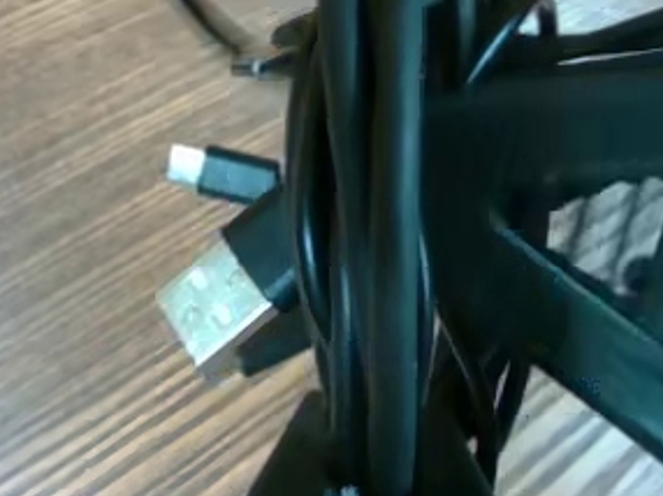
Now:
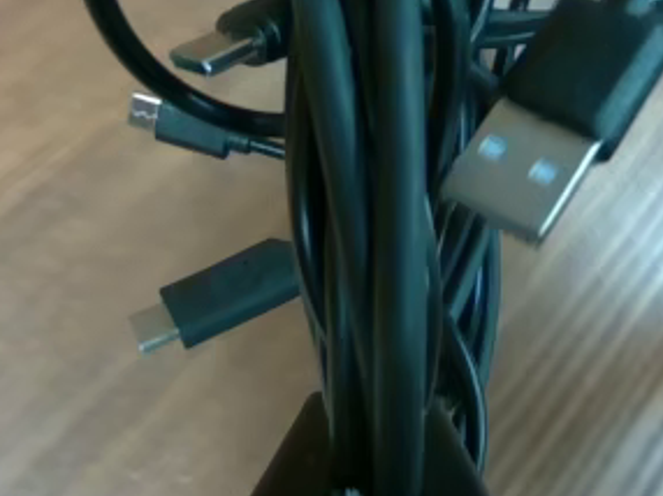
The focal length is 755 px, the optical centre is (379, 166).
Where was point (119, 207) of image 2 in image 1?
out of view
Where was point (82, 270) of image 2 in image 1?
out of view
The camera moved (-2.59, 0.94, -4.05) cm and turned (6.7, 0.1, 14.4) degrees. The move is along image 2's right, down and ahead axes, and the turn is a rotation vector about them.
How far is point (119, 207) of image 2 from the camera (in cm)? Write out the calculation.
Same point in image 1: out of view, so can't triangulate
Depth by eye ~ 25.5 cm
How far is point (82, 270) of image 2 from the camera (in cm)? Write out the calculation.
Same point in image 1: out of view, so can't triangulate
Depth by eye ~ 24.5 cm
